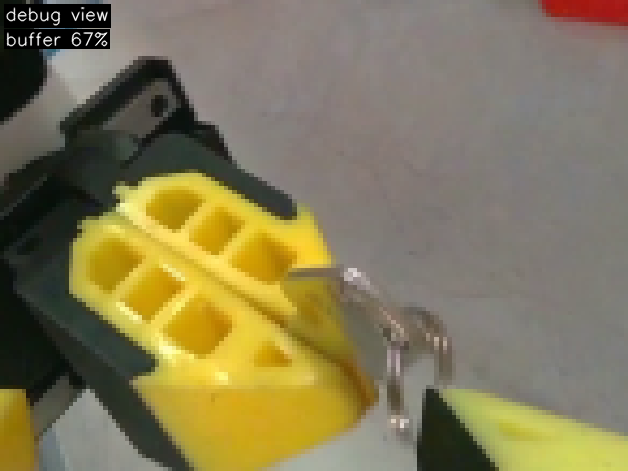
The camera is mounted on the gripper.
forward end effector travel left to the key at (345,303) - 3.0 cm
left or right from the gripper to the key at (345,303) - right
